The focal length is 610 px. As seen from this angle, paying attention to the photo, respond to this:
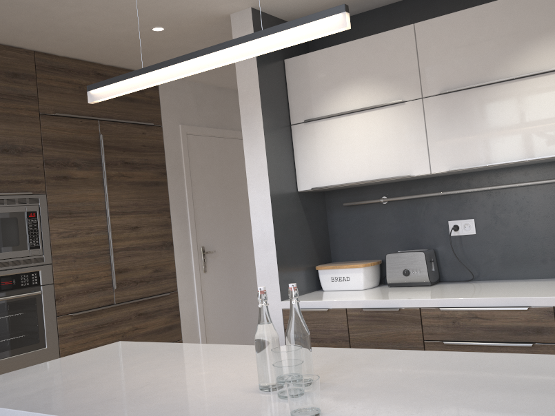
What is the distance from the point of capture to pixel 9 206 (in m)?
3.58

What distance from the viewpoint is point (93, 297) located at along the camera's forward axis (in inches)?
157

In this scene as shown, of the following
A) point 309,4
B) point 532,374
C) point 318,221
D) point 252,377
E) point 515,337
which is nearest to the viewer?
point 532,374

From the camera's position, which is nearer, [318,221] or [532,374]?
[532,374]

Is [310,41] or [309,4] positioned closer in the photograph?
[309,4]

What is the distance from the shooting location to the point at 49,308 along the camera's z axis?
3.73 metres

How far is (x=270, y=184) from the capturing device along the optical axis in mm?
3395

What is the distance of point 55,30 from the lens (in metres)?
3.49

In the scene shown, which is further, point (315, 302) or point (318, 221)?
point (318, 221)

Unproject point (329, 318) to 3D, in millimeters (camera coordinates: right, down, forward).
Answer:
(270, 577, 3199)

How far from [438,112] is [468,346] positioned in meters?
1.17

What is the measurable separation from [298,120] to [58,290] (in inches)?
70.8

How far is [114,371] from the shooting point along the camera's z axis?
6.68 feet

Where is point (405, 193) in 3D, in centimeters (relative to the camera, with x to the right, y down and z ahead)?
(75, -9, 357)

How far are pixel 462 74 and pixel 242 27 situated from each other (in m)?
1.26

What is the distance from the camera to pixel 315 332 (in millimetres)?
3250

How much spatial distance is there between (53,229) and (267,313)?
101 inches

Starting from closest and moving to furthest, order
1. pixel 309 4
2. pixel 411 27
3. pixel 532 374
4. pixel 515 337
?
1. pixel 532 374
2. pixel 515 337
3. pixel 411 27
4. pixel 309 4

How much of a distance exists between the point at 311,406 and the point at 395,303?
1724 mm

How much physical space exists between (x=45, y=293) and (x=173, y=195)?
129 cm

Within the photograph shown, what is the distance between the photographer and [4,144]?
3.58 metres

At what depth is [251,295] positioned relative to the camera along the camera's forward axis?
535cm

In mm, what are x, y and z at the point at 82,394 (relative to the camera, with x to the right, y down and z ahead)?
(-556, 533, 1770)
